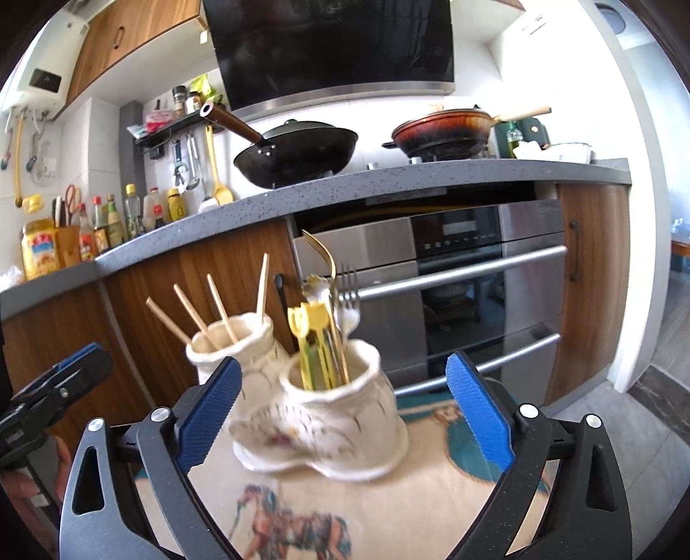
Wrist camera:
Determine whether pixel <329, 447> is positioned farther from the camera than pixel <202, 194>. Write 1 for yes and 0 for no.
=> 0
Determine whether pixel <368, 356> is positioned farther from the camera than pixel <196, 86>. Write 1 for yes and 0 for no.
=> 0
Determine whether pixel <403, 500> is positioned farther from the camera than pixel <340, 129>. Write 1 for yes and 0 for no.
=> 0
